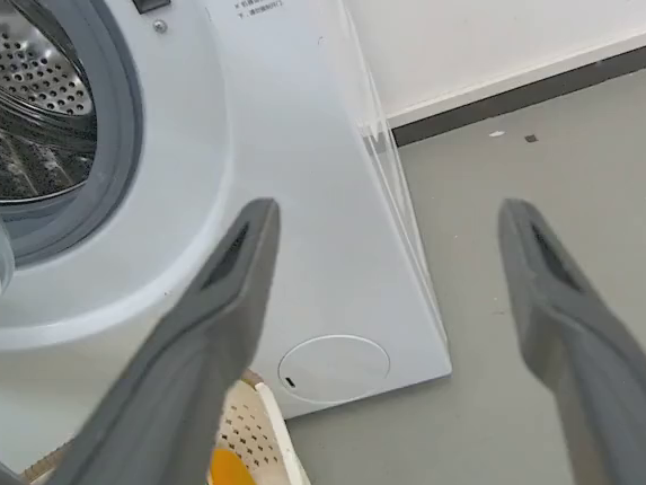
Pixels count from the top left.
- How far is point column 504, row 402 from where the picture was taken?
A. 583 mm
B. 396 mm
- A
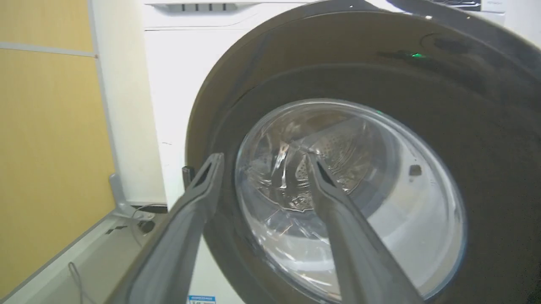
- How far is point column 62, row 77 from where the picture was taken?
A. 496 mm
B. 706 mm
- B
